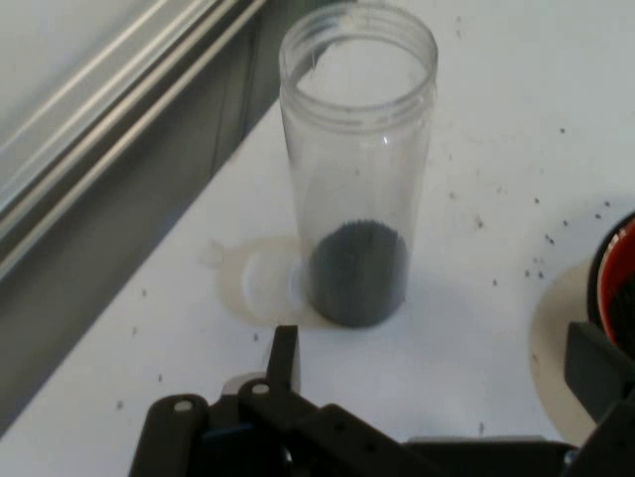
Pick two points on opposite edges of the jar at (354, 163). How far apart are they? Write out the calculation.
True size ~ 5.9 cm
Endpoints: (289, 163), (425, 163)
Size in pixels = 425 - 289 = 136 px
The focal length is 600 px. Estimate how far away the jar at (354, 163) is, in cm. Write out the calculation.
Distance from the camera = focal length * true size / size in pixels = 600 * 5.9 / 136 = 26.0 cm
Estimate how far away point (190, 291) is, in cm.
39.3
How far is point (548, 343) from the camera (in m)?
0.35
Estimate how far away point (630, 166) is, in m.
0.42
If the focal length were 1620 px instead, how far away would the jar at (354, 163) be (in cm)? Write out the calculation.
Distance from the camera = focal length * true size / size in pixels = 1620 * 5.9 / 136 = 70.3 cm
